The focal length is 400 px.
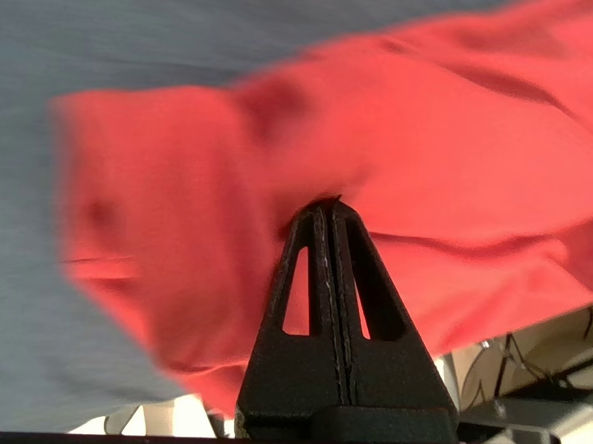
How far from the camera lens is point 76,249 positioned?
0.423ft

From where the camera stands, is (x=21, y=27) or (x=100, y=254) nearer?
(x=21, y=27)

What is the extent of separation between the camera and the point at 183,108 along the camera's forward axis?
12.6cm

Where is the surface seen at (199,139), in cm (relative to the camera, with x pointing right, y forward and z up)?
(-3.1, 12.8, 2.6)

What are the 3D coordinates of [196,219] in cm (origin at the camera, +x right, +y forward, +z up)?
(-3.3, 13.2, 0.1)

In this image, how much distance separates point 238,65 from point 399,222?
84 millimetres

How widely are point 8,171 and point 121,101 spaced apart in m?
0.038

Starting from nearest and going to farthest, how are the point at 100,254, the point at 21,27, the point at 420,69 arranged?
the point at 21,27 < the point at 100,254 < the point at 420,69

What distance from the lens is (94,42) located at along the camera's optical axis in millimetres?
115

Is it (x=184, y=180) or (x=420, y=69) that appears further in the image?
(x=420, y=69)

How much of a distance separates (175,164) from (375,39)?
3.36 inches

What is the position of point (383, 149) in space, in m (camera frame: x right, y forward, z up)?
(0.032, 0.149, 0.027)

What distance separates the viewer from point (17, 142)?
114 mm

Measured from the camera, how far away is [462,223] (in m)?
0.172

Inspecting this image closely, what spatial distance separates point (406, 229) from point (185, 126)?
9.3 centimetres

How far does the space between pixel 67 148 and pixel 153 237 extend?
0.120ft

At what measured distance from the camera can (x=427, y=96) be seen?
0.504 feet

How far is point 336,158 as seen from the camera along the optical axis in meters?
0.141

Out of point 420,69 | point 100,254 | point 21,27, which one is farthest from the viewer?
point 420,69

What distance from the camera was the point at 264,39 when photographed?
13.3cm

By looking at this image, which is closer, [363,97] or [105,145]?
[105,145]

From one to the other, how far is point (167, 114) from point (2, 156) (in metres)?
0.048

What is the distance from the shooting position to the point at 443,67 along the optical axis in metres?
0.158
